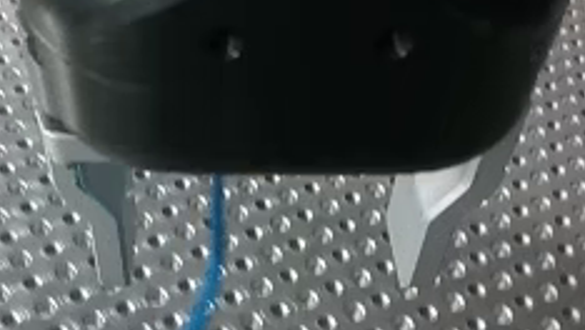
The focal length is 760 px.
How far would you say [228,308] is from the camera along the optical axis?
30.8 centimetres

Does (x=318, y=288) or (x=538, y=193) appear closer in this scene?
(x=318, y=288)

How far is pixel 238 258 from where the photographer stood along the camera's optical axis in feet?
1.081

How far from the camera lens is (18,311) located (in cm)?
28.7

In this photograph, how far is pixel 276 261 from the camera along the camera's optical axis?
33.7 cm

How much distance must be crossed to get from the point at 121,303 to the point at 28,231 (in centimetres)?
5.7

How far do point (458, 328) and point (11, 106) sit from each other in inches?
9.52

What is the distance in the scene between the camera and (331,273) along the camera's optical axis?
13.09 inches

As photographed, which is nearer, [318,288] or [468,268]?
[318,288]

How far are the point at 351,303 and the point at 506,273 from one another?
77mm

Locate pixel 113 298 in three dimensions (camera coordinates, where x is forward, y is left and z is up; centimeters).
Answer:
(30.1, 7.2, -5.4)

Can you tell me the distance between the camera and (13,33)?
1.412ft

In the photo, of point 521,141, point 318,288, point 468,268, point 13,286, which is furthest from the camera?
point 521,141

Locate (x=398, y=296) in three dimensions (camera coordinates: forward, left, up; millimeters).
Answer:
(330, -45, -56)

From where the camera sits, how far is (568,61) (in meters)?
0.506

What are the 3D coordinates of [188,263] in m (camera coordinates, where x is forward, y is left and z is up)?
(0.322, 0.044, -0.042)

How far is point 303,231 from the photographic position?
0.350 meters

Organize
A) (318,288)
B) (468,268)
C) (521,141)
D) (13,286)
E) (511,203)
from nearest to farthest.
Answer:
(13,286)
(318,288)
(468,268)
(511,203)
(521,141)

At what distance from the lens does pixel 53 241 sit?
0.317m

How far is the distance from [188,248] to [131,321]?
47mm

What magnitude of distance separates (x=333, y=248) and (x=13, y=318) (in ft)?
0.466

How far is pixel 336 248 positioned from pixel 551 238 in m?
0.107
